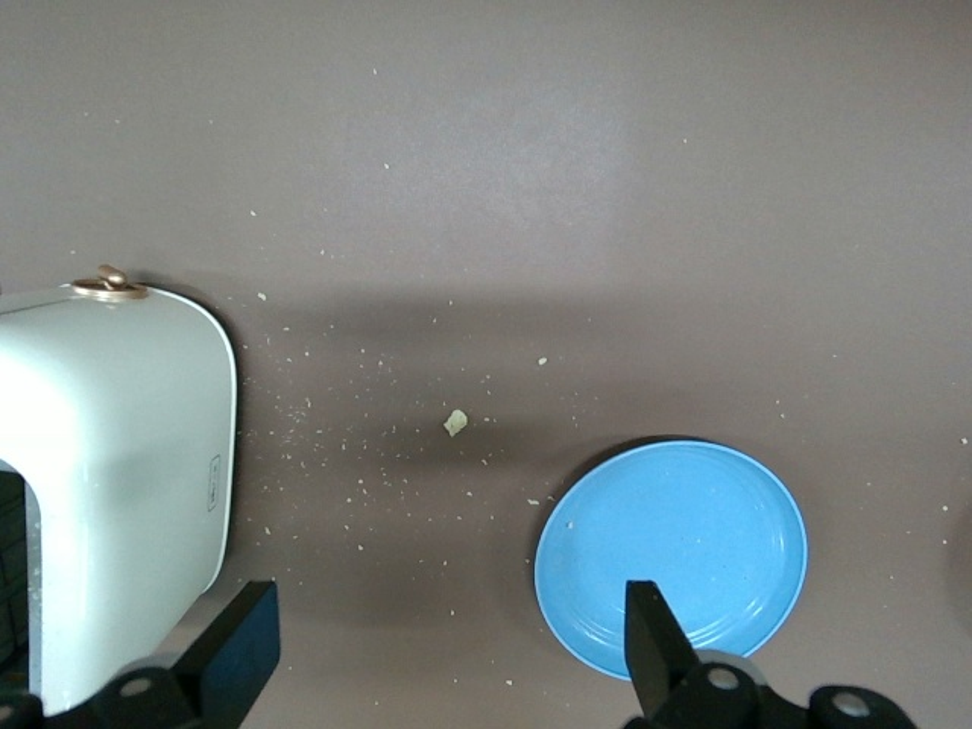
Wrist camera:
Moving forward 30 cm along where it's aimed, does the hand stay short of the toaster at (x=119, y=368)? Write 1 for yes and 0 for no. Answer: 0
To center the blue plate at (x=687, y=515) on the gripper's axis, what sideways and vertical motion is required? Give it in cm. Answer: Move 15.5 cm right and 6.8 cm down.
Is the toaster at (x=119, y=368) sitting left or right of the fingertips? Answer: Looks like left.
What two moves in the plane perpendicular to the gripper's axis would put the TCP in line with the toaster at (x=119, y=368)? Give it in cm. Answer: Shift 17.0 cm left and 5.3 cm up.
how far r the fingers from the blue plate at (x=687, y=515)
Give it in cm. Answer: Roughly 31.4 cm.
